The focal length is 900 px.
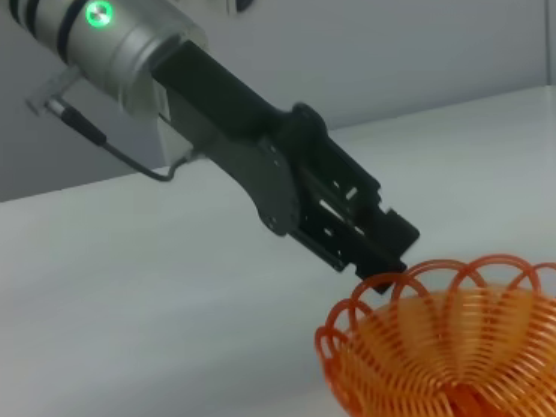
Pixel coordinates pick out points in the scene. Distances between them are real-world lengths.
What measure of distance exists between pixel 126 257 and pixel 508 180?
272 millimetres

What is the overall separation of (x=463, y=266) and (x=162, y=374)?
0.155 metres

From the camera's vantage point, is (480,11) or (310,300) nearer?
(310,300)

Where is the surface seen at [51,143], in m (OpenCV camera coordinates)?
(-0.226, -0.065, 0.923)

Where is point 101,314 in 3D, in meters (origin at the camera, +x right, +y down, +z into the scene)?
(-0.102, 0.061, 0.527)

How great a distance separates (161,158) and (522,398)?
1.834 feet

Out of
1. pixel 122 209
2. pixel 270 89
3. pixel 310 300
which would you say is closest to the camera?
pixel 310 300

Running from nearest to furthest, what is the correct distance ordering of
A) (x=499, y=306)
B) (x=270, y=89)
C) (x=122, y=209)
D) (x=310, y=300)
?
(x=499, y=306) < (x=310, y=300) < (x=122, y=209) < (x=270, y=89)

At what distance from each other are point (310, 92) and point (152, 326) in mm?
394

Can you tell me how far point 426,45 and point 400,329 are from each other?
50.2 centimetres

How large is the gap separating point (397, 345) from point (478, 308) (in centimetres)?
4.0

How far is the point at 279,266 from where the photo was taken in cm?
55.6

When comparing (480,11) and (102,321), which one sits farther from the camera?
(480,11)

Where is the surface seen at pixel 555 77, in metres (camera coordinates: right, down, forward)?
(0.271, -0.128, 0.886)

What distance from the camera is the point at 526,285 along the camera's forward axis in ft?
1.490

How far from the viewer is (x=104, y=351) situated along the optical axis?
480mm

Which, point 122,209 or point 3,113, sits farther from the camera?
point 3,113

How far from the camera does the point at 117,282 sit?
0.569 m

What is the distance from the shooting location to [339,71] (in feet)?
2.757

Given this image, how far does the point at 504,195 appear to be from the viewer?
0.616m

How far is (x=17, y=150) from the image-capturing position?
0.918 m

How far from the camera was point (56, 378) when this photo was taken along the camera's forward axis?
1.504ft

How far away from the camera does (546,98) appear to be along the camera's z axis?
2.800ft
